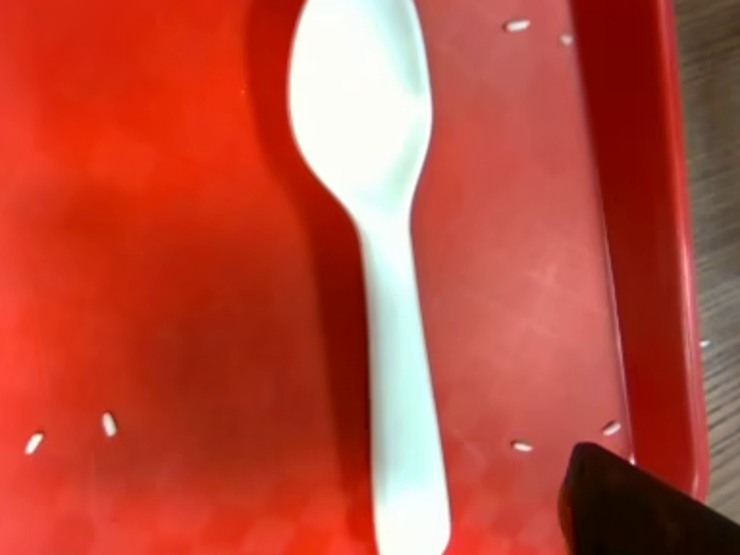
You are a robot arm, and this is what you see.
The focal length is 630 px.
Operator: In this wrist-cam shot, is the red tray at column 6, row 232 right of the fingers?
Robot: No.
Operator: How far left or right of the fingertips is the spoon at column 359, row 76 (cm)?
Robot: 1.8 centimetres right.
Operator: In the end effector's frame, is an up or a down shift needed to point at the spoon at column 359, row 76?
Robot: Up.
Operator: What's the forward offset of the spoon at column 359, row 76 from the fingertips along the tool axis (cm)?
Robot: 6.5 centimetres.
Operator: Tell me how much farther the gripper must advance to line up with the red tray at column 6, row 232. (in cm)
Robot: 4.7 centimetres.
